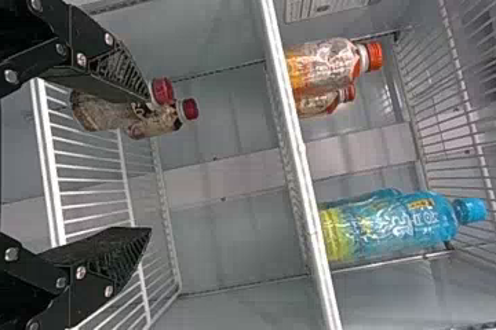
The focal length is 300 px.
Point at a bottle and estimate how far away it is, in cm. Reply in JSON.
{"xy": [389, 224], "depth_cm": 34.8}
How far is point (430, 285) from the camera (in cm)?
46.1
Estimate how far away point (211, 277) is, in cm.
67.0
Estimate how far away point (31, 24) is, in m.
0.108
